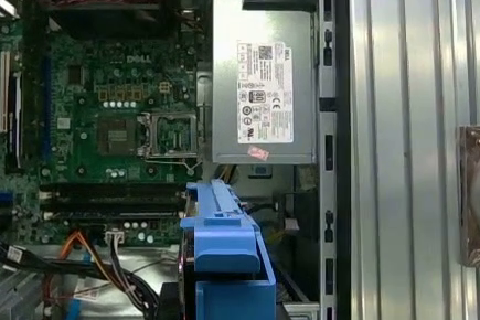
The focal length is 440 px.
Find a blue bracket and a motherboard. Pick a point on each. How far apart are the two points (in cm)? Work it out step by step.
Blue bracket: at (234, 306), depth ≈ 11.7 cm
Motherboard: at (87, 130), depth ≈ 47.3 cm
Offset in the image plane ≈ 13.3 cm
Depth offset = 47.3 − 11.7 = 35.6 cm
Straight-line distance = √(offset in the image plane² + depth offset²) = √(13.3² + 35.6²) = 38.0 cm
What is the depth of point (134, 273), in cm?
45.6
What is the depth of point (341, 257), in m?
0.321
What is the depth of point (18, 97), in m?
0.404
